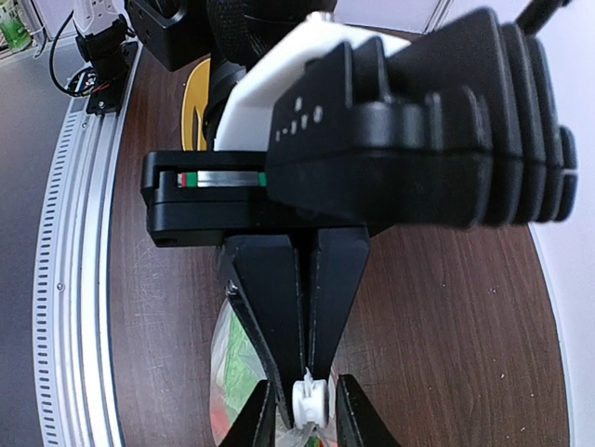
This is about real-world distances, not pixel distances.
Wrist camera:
how far between point (x=511, y=250) and point (x=62, y=410)
Reply in plain English.
That's roughly 730 millimeters.

Distance of point (x=521, y=328) from camera < 300 millimeters?
no

Let me know the depth of point (x=169, y=252). Reply in plain English.
It's about 387 millimeters away.

If you measured straight from point (x=105, y=227) to point (x=266, y=250) with a ruler, what would you get? Reply in plain English.
About 394 millimeters, straight-line.

